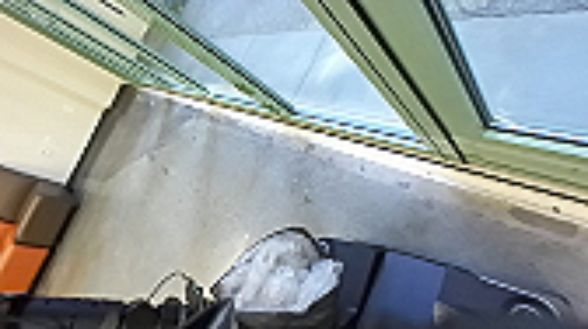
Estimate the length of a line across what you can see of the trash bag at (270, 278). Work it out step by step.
Real span ≈ 27.1 cm
Endpoints: (222, 278), (337, 278)
Apparent span = 337 - 222 = 115 px
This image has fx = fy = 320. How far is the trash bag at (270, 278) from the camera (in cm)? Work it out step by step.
Distance from the camera = focal length * real span / apparent span = 320 * 27.1 / 115 = 75.4 cm
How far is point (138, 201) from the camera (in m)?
2.534
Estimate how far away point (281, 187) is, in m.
1.649
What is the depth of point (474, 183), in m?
1.095
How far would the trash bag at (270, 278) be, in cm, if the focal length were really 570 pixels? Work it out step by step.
Distance from the camera = focal length * real span / apparent span = 570 * 27.1 / 115 = 134.3 cm
